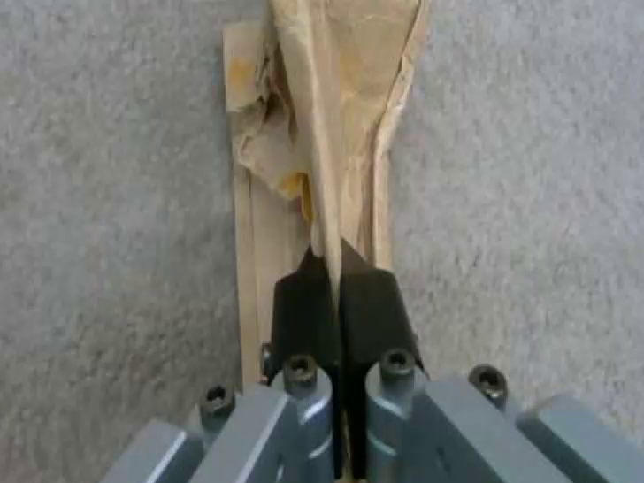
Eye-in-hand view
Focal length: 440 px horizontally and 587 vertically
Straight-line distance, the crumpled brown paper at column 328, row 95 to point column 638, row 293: 19 centimeters.
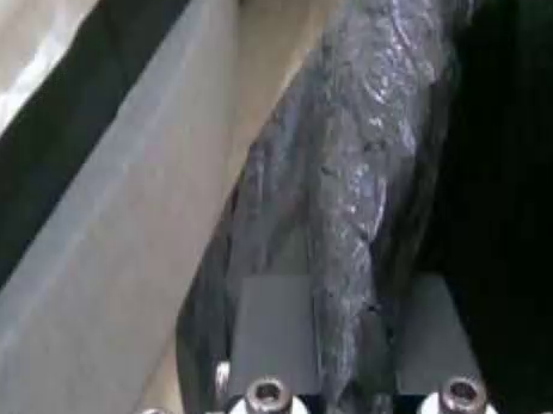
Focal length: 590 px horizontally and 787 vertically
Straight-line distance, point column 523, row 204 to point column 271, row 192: 9 centimeters.
